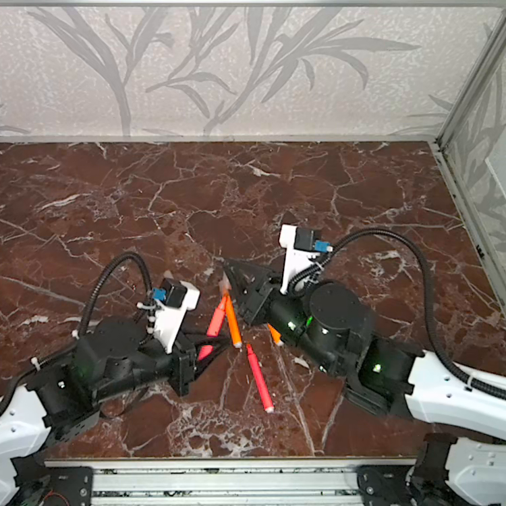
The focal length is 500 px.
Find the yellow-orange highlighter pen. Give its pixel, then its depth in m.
(235, 334), 0.907 m
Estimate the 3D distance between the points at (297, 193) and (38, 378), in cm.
72.2
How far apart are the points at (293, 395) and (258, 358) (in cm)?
8.3
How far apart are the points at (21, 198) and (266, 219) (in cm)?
55.4
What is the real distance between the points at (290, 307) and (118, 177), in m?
0.63
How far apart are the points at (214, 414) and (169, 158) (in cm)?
59.4
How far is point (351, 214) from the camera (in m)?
1.10
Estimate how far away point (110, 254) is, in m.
1.04
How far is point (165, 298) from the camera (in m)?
0.66
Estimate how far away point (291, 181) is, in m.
1.16
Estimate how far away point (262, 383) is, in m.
0.85
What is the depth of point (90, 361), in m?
0.57
